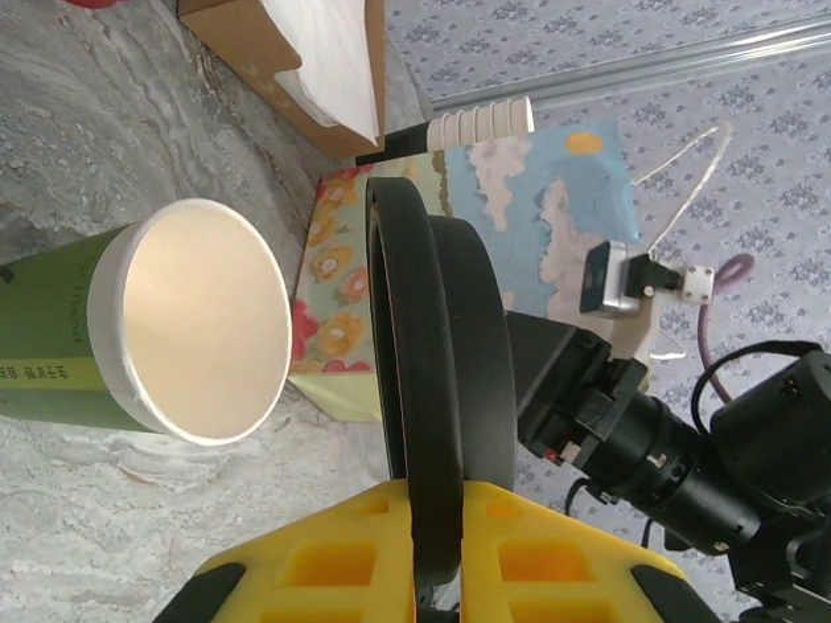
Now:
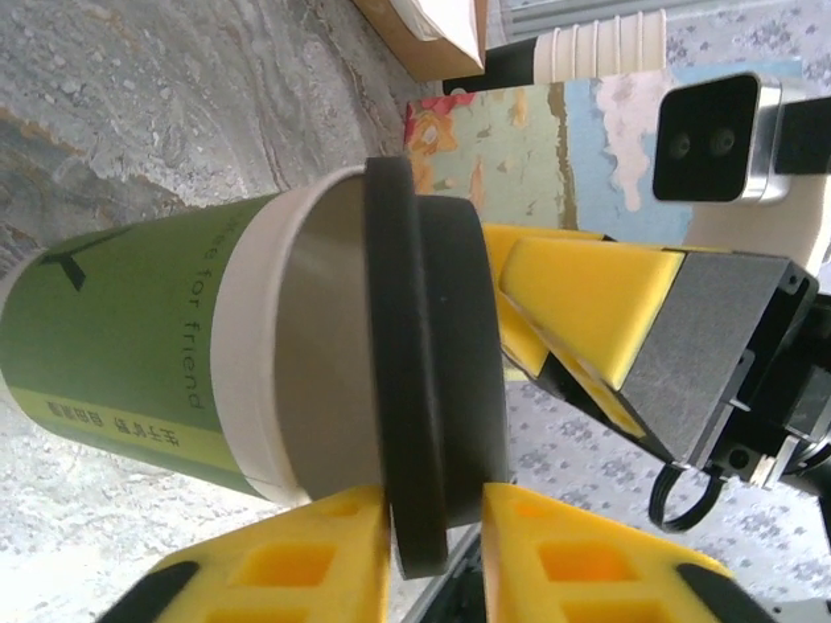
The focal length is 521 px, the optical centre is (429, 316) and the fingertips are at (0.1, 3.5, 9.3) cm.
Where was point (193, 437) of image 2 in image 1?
[76, 366]
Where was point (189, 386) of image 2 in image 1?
[73, 328]
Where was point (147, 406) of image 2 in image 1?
[45, 352]
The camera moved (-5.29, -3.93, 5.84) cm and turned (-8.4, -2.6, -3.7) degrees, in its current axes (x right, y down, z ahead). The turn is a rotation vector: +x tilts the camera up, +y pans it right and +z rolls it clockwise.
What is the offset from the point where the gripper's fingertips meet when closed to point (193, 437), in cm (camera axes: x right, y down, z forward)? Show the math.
Same point in image 1: (76, 366)
Lens distortion: small
Corrected for the turn = (76, 366) rotated by (8.4, 2.6, 3.7) degrees = (110, 268)
Shift in y = 268 - 437 = -169 px
Pixels from centre = 268 - 316 = -48 px
Depth = (focal length * move down - pixels from centre * move ahead) / shift = (521 * (-3.93) - (-48) * 5.84) / (-169) = (-2047.53 - (-280.32)) / (-169) = -1767.21 / (-169) = 10.5 cm
Right of the camera = (x - centre x) * depth / focal length = (193 - 429) * 10.5 / 521 = -4.8 cm
Down from the camera = (y - centre y) * depth / focal length = (437 - 316) * 10.5 / 521 = 2.4 cm
Offset = (right, down, depth) - fingertips = (-4.8, 2.4, 10.5) - (0.1, 3.5, 9.3) = (-4.9, -1.1, 1.2) cm
If I closed now, would that point be between the fingertips? maybe
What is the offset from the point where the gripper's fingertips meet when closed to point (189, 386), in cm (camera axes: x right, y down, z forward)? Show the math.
Same point in image 1: (73, 328)
Lens distortion: small
Corrected for the turn = (73, 328) rotated by (8.4, 2.6, 3.7) degrees = (106, 230)
Shift in y = 230 - 386 = -156 px
Pixels from centre = 230 - 316 = -86 px
Depth = (focal length * move down - pixels from centre * move ahead) / shift = (521 * (-3.93) - (-86) * 5.84) / (-156) = (-2047.53 - (-502.24)) / (-156) = -1545.29 / (-156) = 9.9 cm
Right of the camera = (x - centre x) * depth / focal length = (189 - 429) * 9.9 / 521 = -4.6 cm
Down from the camera = (y - centre y) * depth / focal length = (386 - 316) * 9.9 / 521 = 1.3 cm
Offset = (right, down, depth) - fingertips = (-4.6, 1.3, 9.9) - (0.1, 3.5, 9.3) = (-4.7, -2.2, 0.6) cm
If I closed now, would that point be between the fingertips? maybe
